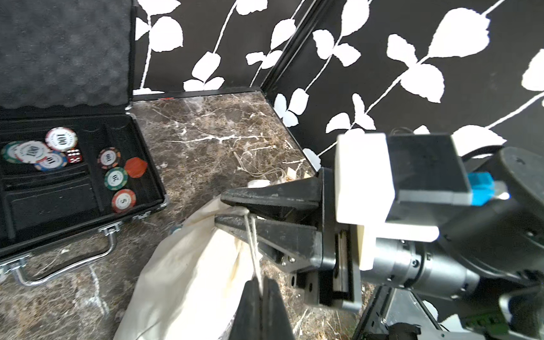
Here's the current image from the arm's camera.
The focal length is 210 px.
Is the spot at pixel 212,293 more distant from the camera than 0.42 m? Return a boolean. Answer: false
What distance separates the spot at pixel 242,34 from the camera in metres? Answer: 0.581 m
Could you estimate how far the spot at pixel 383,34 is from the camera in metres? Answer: 0.593 m
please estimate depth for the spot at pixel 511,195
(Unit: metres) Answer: 0.119 m
